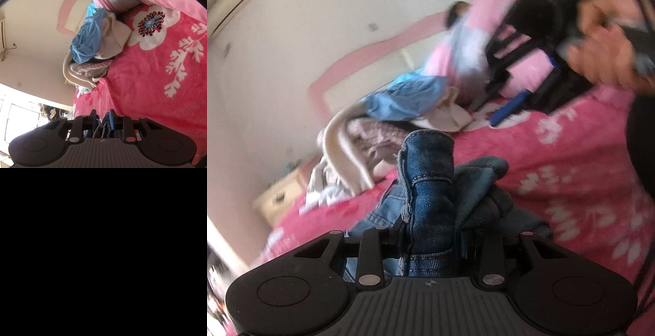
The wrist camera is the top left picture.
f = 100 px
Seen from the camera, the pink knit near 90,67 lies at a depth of 37 cm.
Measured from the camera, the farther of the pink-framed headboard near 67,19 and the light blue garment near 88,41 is the pink-framed headboard.
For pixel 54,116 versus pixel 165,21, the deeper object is pixel 54,116.
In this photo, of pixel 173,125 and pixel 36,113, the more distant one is pixel 36,113.
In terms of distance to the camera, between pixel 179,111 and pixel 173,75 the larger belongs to pixel 173,75.
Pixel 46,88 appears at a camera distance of 151 cm.
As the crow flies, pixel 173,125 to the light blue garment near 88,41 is 35 cm.
